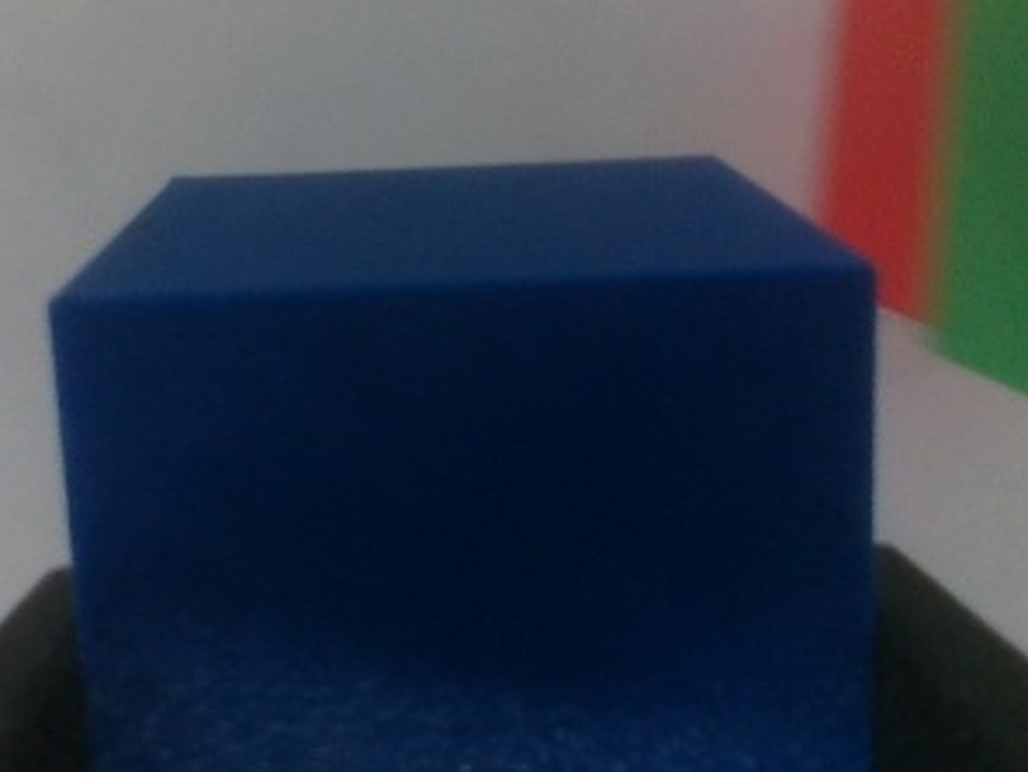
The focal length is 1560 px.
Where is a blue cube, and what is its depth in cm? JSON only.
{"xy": [469, 524], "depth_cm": 10.0}
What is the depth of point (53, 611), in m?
0.11
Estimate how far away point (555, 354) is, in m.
0.10
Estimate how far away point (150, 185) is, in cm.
24.6
